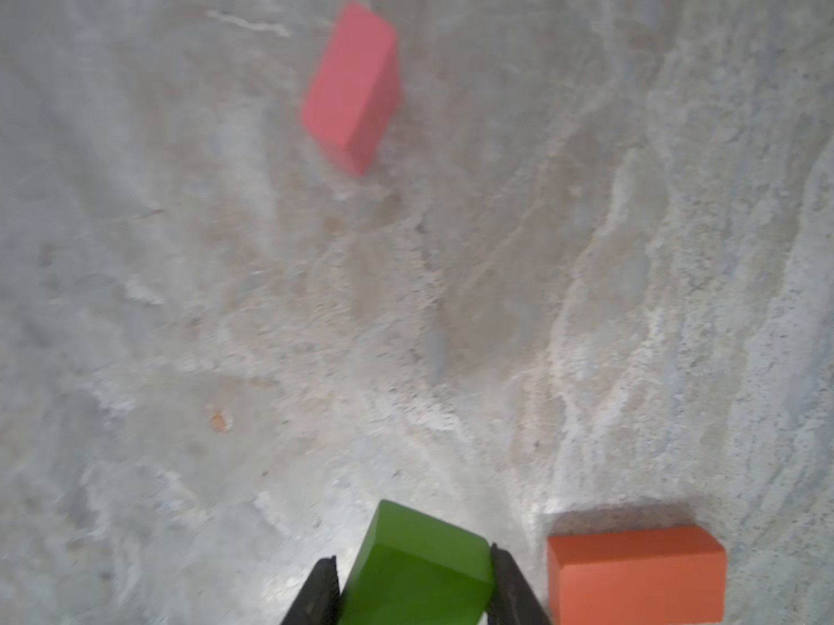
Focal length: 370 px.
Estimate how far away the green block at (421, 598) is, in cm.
8.1
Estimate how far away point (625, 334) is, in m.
0.137
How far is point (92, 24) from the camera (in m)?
0.124
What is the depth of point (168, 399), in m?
0.147
